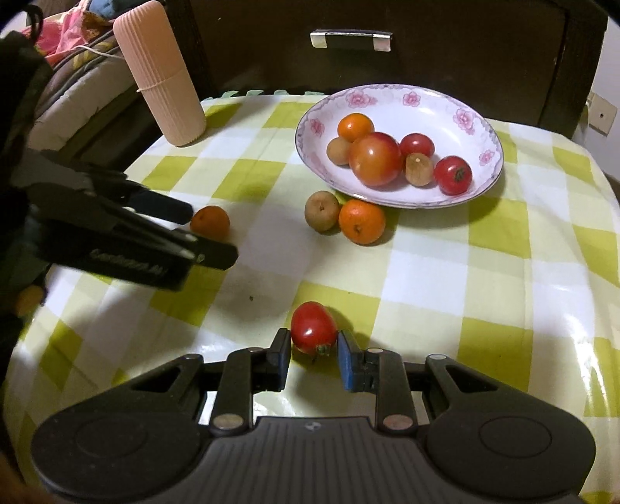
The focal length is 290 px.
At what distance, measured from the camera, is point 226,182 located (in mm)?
267

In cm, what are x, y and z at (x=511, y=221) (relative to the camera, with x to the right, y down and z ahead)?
(16.5, -4.0, 19.6)

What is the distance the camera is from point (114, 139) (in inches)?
12.18

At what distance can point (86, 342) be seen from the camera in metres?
0.195

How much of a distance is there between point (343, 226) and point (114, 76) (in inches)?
14.93

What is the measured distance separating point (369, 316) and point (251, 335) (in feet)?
0.259

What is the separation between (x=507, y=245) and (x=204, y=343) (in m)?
0.239

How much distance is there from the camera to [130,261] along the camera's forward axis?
0.108 m

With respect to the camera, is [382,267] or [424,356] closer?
[424,356]

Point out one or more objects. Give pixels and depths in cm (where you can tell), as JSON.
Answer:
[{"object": "flowered white plate", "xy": [388, 95], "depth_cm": 26.8}, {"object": "brown fruit", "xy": [322, 211], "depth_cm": 20.3}, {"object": "clear handle", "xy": [351, 39]}, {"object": "ribbed pink cylinder", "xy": [163, 78], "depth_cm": 22.7}, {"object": "large tomato", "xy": [375, 164], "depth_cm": 20.2}, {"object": "small red tomato", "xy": [313, 328], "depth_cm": 14.0}]

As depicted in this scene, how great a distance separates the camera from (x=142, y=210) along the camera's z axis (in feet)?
0.620

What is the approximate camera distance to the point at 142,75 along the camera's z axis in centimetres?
21.6

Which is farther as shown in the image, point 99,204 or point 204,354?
point 204,354

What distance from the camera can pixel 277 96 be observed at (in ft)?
1.106

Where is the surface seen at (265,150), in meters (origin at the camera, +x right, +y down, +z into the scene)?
(-0.050, -0.126, 0.283)

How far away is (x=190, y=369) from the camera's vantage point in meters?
0.080

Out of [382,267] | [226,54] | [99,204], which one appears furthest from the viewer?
[226,54]

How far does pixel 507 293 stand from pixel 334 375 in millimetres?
134
